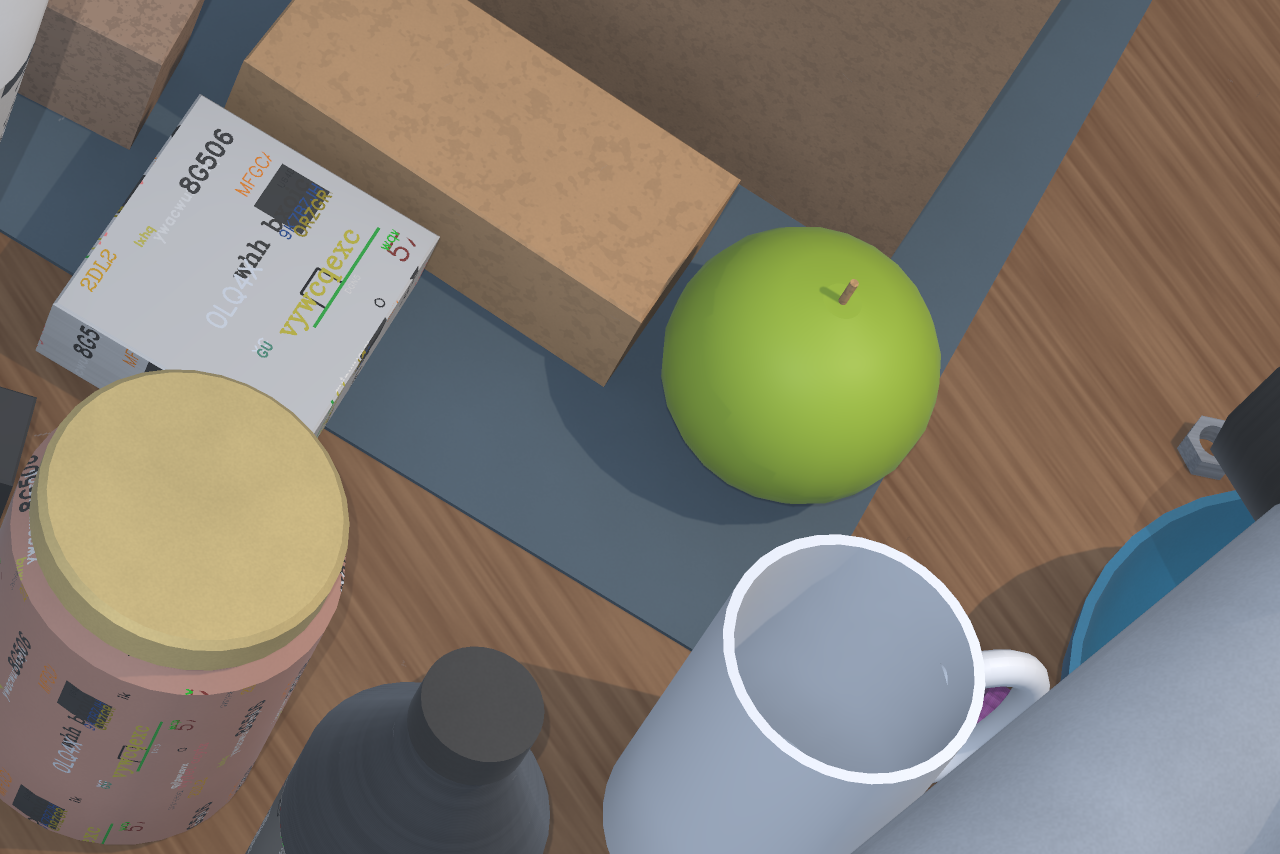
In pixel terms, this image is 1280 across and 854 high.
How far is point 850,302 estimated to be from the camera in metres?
1.342

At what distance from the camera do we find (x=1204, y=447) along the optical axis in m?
1.448

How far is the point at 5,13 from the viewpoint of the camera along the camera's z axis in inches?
45.99

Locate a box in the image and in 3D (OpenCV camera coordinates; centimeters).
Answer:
(239, 271), at (-11.2, -4.3, 134.3)

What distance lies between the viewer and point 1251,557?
864mm

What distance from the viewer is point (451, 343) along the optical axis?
4.544 feet

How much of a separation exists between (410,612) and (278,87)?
15.5cm

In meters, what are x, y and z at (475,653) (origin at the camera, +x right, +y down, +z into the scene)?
(-0.039, 0.053, 1.131)

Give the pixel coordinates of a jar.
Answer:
(160,602)

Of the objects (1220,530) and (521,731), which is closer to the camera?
(521,731)

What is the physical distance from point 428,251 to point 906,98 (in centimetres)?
14.4

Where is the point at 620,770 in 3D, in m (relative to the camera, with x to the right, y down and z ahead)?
(-0.005, 0.094, 1.317)

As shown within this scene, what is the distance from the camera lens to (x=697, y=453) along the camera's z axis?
1.363 m

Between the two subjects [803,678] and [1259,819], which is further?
[803,678]

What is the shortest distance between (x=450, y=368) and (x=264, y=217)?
0.072 meters

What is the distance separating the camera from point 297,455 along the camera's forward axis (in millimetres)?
1215

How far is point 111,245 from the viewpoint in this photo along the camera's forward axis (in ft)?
4.378

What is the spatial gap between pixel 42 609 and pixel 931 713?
0.803 feet

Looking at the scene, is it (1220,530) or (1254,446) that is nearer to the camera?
(1254,446)
